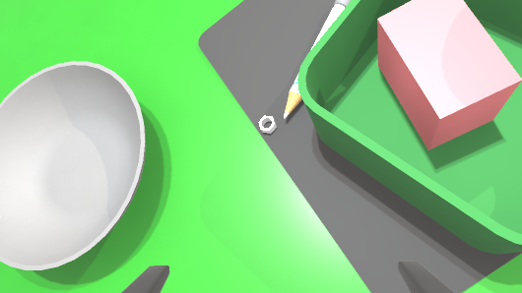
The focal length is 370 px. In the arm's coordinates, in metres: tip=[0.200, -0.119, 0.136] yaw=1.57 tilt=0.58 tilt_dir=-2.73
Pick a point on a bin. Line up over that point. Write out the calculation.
Bin: pixel (482, 155)
Going straight down, the gripper lands at: (320, 270)
Gap right in the image ≈ 0.091 m
Gap up in the image ≈ 0.057 m
Image right, in the arm's axes = (cos(yaw), sin(yaw)) = (cos(1.57), sin(1.57)) = (0.001, 1.000)
Image up, in the arm's axes = (-sin(yaw), cos(yaw)) = (-1.000, 0.001)
Move = gap right × image right + gap up × image up = 0.091 × (0.001, 1.000) + 0.057 × (-1.000, 0.001) = (-0.057, 0.091) m
New position = tip + move = (0.200, -0.119) + (-0.057, 0.091) = (0.143, -0.028) m
Distance to move = √((-0.057)² + 0.091²) = 0.107 m
Lined up to begin with (within 0.02 m)? 0.107 ≥ 0.02, so no
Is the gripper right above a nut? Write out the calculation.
Nut: pixel (264, 121)
Going straight down, the gripper lands at: (320, 270)
Gap right in the image ≈ -0.031 m
Gap up in the image ≈ 0.094 m
Image right, in the arm's axes = (cos(yaw), sin(yaw)) = (cos(1.57), sin(1.57)) = (0.001, 1.000)
Image up, in the arm's axes = (-sin(yaw), cos(yaw)) = (-1.000, 0.001)
Move = gap right × image right + gap up × image up = -0.031 × (0.001, 1.000) + 0.094 × (-1.000, 0.001) = (-0.094, -0.031) m
New position = tip + move = (0.200, -0.119) + (-0.094, -0.031) = (0.106, -0.150) m
Distance to move = √((-0.094)² + (-0.031)²) = 0.099 m
Lined up (within 0.02 m)? 0.099 ≥ 0.02, so no
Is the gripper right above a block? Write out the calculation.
Block: pixel (443, 65)
Going straight down, the gripper lands at: (320, 270)
Gap right in the image ≈ 0.069 m
Gap up in the image ≈ 0.089 m
Image right, in the arm's axes = (cos(yaw), sin(yaw)) = (cos(1.57), sin(1.57)) = (0.001, 1.000)
Image up, in the arm's axes = (-sin(yaw), cos(yaw)) = (-1.000, 0.001)
Move = gap right × image right + gap up × image up = 0.069 × (0.001, 1.000) + 0.089 × (-1.000, 0.001) = (-0.089, 0.069) m
New position = tip + move = (0.200, -0.119) + (-0.089, 0.069) = (0.111, -0.050) m
Distance to move = √((-0.089)² + 0.069²) = 0.113 m
Lined up (within 0.02 m)? 0.113 ≥ 0.02, so no
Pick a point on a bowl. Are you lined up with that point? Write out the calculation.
Bowl: pixel (66, 162)
Going straight down, the gripper lands at: (320, 270)
Gap right in the image ≈ -0.186 m
Gap up in the image ≈ 0.083 m
Image right, in the arm's axes = (cos(yaw), sin(yaw)) = (cos(1.57), sin(1.57)) = (0.001, 1.000)
Image up, in the arm's axes = (-sin(yaw), cos(yaw)) = (-1.000, 0.001)
Move = gap right × image right + gap up × image up = -0.186 × (0.001, 1.000) + 0.083 × (-1.000, 0.001) = (-0.083, -0.186) m
New position = tip + move = (0.200, -0.119) + (-0.083, -0.186) = (0.117, -0.305) m
Distance to move = √((-0.083)² + (-0.186)²) = 0.204 m
Lined up (within 0.02 m)? 0.204 ≥ 0.02, so no
